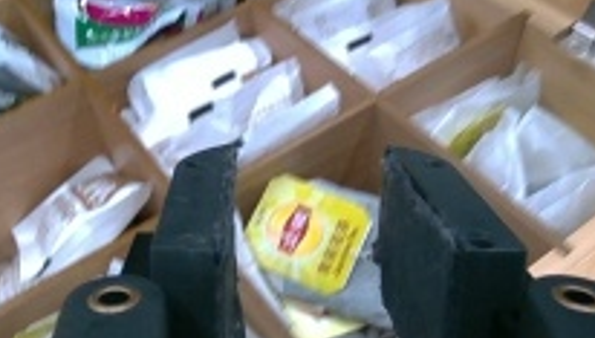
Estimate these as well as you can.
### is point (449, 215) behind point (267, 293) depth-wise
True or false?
false

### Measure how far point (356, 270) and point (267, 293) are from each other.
29 millimetres

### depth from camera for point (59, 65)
225 millimetres

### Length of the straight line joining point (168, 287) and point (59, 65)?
178 millimetres

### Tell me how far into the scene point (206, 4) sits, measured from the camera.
227 millimetres

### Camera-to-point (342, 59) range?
227 millimetres

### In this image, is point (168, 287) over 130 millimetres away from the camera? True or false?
false

